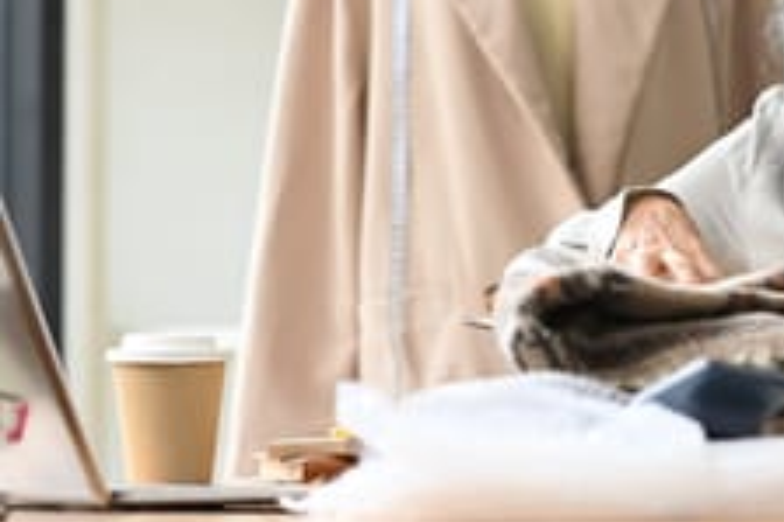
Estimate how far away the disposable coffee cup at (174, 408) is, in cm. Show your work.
Opposite edges: (166, 332), (166, 485)
Actual size ≈ 10.5 cm
Size in pixels = 485 - 332 = 153 px
Focal length ≈ 5290 px
Distance = focal length * actual size / size in pixels = 5290 * 10.5 / 153 = 363.0 cm
